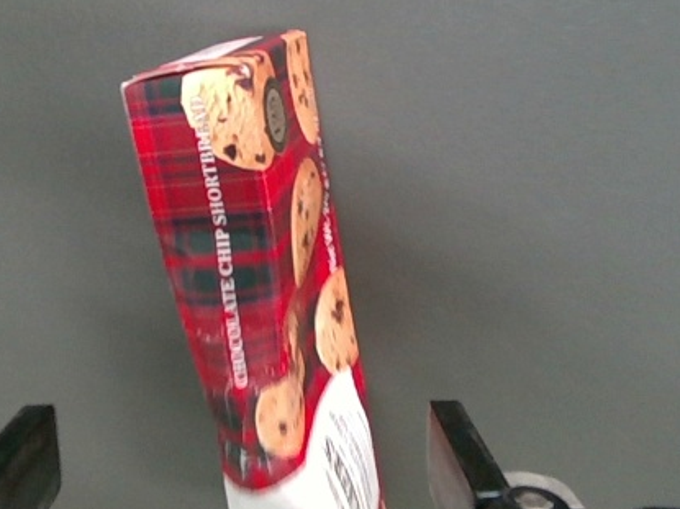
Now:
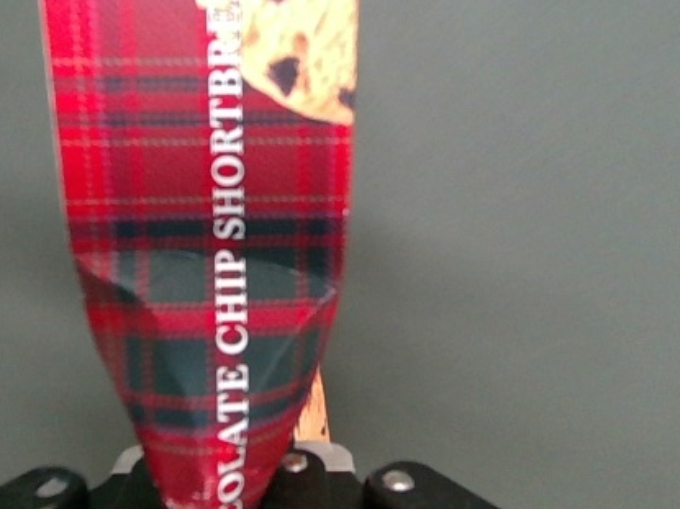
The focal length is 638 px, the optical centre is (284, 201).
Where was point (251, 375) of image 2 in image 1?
moved
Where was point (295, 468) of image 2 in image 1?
on the gripper
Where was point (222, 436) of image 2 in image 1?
moved
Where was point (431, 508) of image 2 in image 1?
on the gripper
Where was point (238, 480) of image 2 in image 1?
moved
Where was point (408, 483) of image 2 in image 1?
on the gripper
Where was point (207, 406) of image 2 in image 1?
moved
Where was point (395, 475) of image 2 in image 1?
on the gripper
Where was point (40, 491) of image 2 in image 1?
on the gripper
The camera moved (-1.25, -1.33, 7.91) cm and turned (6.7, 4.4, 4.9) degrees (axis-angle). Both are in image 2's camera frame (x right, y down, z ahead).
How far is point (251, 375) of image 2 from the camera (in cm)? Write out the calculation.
Match in image 1: it moved, so can't triangulate
Depth ~ 8.5 cm
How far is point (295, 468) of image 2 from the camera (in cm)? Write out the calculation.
Match in image 1: it moves with the camera, so can't triangulate
Depth ~ 11.3 cm
